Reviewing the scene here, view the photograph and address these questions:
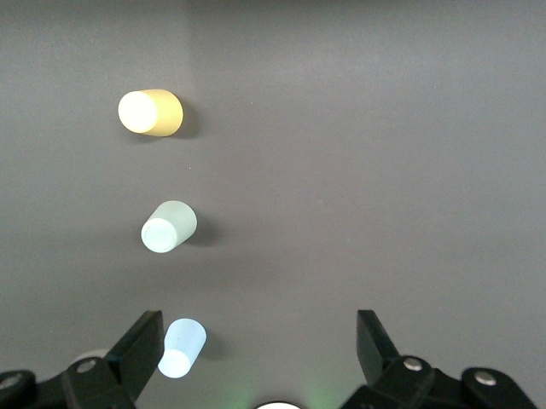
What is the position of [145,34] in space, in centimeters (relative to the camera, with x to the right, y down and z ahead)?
(-20.3, -26.9, 51.3)

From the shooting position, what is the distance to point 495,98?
0.532 m

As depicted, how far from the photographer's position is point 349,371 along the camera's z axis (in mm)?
664

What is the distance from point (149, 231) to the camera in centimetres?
49.5

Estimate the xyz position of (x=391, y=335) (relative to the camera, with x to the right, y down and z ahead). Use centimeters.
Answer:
(22.7, 25.4, 64.2)

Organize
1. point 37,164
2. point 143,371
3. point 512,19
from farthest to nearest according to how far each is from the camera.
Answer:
point 37,164
point 512,19
point 143,371

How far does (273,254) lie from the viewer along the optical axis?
1.976 feet

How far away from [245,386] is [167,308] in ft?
0.755

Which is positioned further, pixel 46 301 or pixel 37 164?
pixel 46 301

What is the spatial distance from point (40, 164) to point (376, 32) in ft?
1.964

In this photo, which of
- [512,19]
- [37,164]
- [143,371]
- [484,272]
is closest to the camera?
[143,371]

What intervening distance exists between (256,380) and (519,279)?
0.546 m

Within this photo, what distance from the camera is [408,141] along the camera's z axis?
550 millimetres

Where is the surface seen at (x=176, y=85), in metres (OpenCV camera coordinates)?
(-0.160, -0.195, 0.531)

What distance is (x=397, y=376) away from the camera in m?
0.101

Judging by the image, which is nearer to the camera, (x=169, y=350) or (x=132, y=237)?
(x=169, y=350)

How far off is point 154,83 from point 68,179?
0.229 m

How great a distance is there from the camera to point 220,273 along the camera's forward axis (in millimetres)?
612

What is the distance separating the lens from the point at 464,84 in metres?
0.527

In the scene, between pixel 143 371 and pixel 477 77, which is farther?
pixel 477 77

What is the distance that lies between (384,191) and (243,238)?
0.261m

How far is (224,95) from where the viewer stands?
534 millimetres

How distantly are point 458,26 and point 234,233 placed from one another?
492 millimetres
